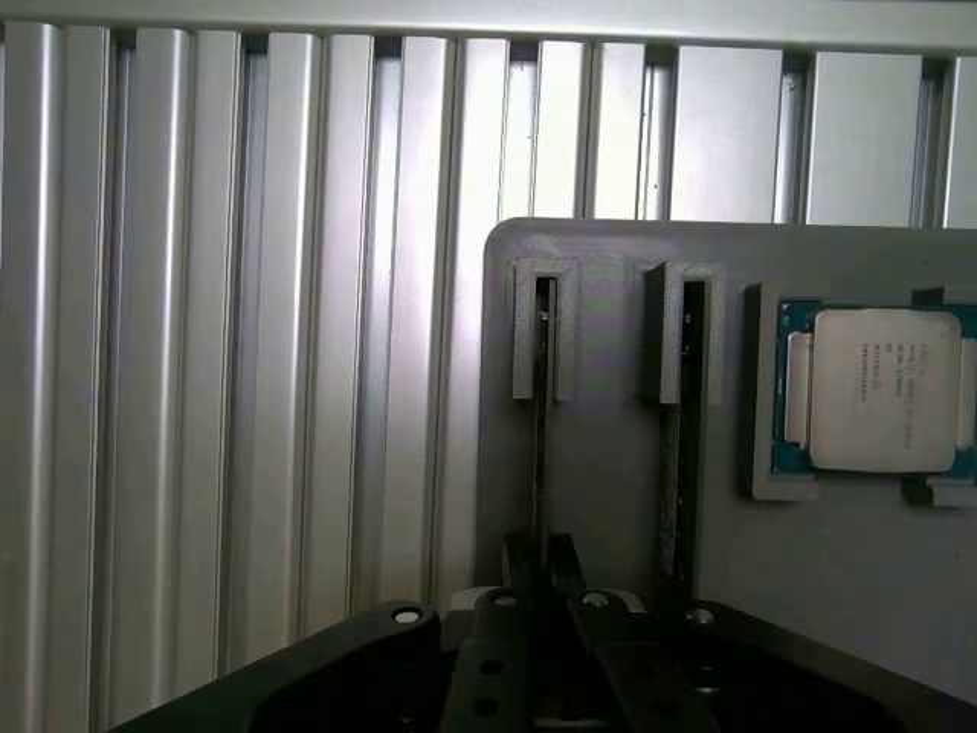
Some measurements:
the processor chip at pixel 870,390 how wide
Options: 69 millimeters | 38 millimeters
38 millimeters

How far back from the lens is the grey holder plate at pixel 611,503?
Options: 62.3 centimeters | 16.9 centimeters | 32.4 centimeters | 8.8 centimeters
16.9 centimeters

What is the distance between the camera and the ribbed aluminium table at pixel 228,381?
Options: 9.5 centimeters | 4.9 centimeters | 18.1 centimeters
18.1 centimeters

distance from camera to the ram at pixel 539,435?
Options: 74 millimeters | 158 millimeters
158 millimeters

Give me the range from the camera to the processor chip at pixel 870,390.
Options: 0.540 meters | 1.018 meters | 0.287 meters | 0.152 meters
0.152 meters

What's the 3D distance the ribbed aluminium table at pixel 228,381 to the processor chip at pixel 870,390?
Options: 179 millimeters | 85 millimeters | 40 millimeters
179 millimeters

